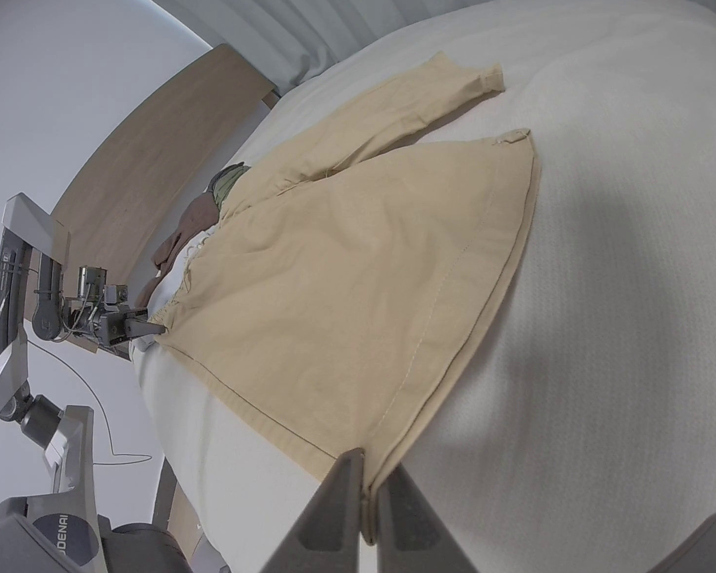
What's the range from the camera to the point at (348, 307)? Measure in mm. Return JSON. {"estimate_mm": 150}
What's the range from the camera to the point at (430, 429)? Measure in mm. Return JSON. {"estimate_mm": 97}
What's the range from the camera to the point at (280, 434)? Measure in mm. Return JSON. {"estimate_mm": 132}
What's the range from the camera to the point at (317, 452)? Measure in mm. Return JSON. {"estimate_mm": 112}
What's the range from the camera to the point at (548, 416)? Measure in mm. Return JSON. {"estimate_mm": 74}
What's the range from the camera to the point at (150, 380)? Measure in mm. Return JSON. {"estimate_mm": 371}
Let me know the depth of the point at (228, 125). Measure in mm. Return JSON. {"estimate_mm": 1045}
